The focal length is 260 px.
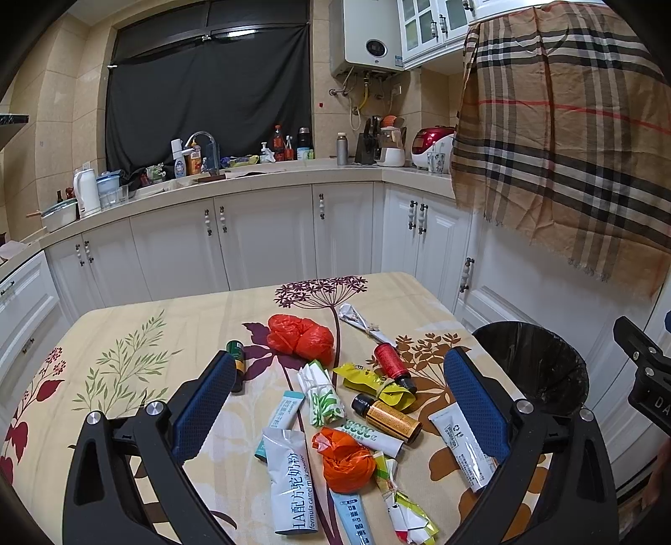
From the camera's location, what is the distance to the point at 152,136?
113.8 cm

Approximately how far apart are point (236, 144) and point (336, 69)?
78.8cm

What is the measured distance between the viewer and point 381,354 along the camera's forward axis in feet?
0.94

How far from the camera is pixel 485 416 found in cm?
7.0

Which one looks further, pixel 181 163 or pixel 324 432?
pixel 181 163

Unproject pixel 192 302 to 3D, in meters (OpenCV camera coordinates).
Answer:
(-0.277, 0.039, 0.429)

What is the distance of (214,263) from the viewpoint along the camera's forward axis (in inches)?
42.79

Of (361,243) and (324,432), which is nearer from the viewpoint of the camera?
(324,432)

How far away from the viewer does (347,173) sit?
107.8 cm

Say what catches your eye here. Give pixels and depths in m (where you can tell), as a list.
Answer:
- green-capped bottle (238,355)
- white pouch (291,481): 0.155 m
- red plastic bag (301,338): 0.295 m
- orange crumpled bag (347,461): 0.163 m
- floral tablecloth (125,335): 0.327 m
- amber bottle (387,419): 0.208 m

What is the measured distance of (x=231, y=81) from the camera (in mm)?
1180

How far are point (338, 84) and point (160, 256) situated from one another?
57.62 inches

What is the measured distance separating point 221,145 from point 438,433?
68.50 inches

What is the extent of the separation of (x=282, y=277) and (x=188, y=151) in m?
0.87

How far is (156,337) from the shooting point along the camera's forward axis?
0.33 m

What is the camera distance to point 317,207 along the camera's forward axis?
1.13 m

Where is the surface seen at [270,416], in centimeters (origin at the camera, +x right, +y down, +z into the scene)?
(-7.1, 13.9, 23.2)

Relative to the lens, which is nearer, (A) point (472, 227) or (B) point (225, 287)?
(A) point (472, 227)
